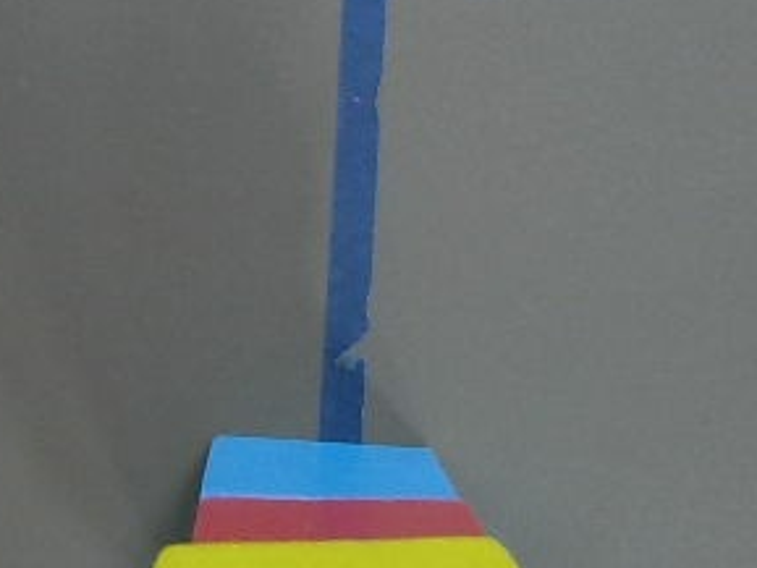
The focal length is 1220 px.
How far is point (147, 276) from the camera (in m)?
0.274
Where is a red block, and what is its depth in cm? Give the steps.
Position in the image: (223, 516)
Edge pixels: (197, 519), (478, 519)
Size in the image = 478 - 197 = 281 px
Actual size: about 5.0 cm
Depth = focal length * actual size / size in the image = 1220 * 5.0 / 281 = 21.7 cm
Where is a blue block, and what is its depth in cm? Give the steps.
Position in the image: (247, 464)
Edge pixels: (205, 468), (441, 468)
Size in the image = 441 - 205 = 236 px
Actual size: about 4.9 cm
Depth = focal length * actual size / size in the image = 1220 * 4.9 / 236 = 25.3 cm
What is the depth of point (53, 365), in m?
0.273
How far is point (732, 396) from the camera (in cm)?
27.7
